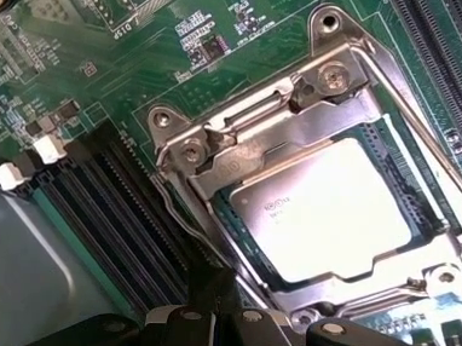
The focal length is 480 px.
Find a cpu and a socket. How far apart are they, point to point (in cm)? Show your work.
Cpu: pixel (340, 208), depth ≈ 13.8 cm
Socket: pixel (321, 107), depth ≈ 12.8 cm
Gap across the image ≈ 3.0 cm
Depth gap = 13.8 − 12.8 = 1.0 cm
Total distance = √(gap across the image² + depth gap²) = √(3.0² + 1.0²) = 3.2 cm
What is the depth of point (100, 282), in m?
0.19
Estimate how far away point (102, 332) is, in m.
0.10
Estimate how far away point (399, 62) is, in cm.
12.5
